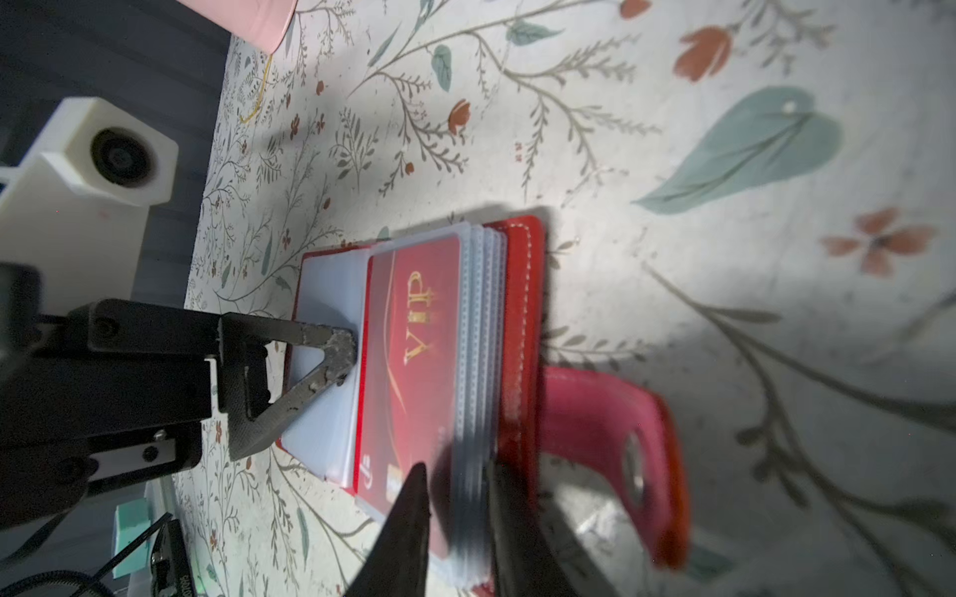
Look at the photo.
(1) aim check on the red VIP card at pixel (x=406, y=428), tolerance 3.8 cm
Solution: Yes
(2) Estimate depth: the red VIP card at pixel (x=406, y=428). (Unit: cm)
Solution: The red VIP card at pixel (x=406, y=428) sits about 10 cm away.
